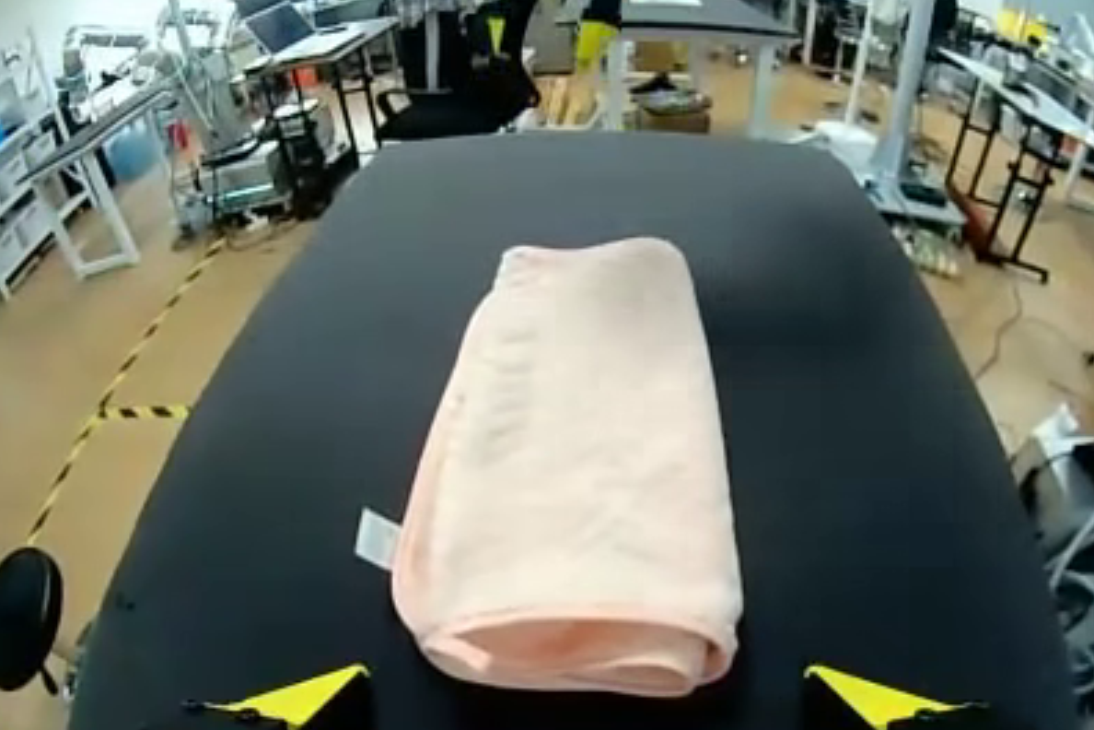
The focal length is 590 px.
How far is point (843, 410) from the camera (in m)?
0.412
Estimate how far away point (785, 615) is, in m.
0.316
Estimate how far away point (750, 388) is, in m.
0.428
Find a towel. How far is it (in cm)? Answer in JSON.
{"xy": [564, 551], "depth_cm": 29.1}
